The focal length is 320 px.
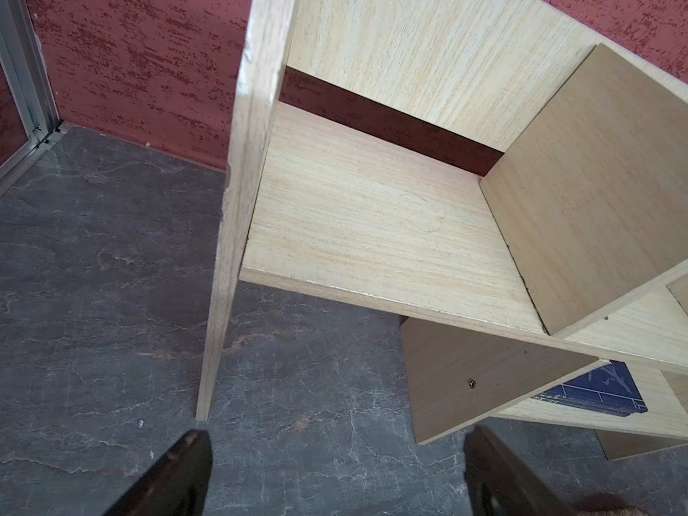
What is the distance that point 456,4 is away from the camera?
0.638ft

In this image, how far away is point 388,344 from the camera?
45.5 centimetres

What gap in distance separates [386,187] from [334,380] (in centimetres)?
25.4

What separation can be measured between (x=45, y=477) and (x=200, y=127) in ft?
1.478

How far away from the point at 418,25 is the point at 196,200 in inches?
15.46

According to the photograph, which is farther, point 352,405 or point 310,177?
point 352,405

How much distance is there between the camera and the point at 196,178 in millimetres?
510

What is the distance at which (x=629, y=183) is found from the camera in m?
0.174

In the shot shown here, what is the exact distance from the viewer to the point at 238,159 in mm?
110

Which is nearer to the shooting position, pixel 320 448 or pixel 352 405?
pixel 320 448

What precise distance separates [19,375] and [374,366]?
36.6 centimetres

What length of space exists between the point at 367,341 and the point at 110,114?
51.5 centimetres

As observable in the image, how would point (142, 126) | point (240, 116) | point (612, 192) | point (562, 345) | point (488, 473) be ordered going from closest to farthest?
point (488, 473) < point (240, 116) < point (612, 192) < point (562, 345) < point (142, 126)

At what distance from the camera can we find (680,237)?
0.149 meters

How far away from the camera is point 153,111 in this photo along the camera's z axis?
498 millimetres

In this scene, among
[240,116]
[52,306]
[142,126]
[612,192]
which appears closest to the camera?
[240,116]

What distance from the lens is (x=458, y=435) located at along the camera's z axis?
41.5cm

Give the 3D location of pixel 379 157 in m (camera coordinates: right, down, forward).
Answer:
(0.028, -0.073, 0.250)

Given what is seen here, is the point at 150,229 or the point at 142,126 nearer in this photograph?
the point at 150,229

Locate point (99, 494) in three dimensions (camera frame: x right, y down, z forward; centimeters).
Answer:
(-20.4, 18.4, 26.3)

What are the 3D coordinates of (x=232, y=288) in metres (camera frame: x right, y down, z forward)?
(-0.058, 0.015, 0.165)

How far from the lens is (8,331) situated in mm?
303

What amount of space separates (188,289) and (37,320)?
0.142 m
